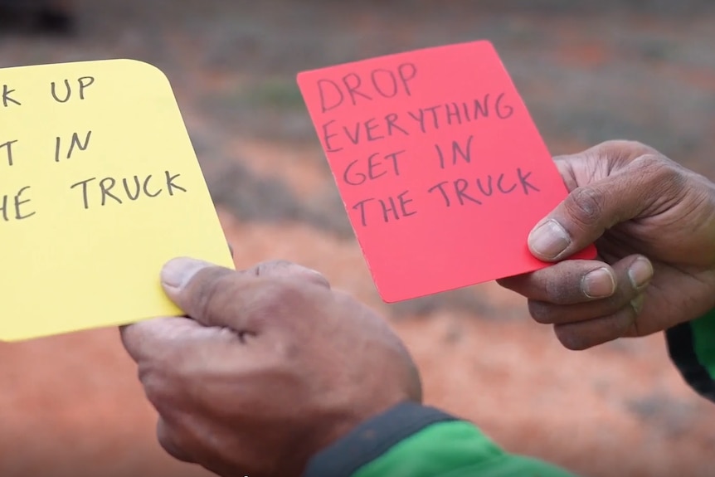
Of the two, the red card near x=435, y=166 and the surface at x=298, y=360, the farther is the red card near x=435, y=166.
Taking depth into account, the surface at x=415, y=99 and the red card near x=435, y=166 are 4 cm apart.
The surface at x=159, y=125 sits 42 cm from the camera.
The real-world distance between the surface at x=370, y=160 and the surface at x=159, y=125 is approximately 9 cm.
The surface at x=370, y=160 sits 45 cm from the camera.
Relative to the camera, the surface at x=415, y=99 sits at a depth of 47 cm.
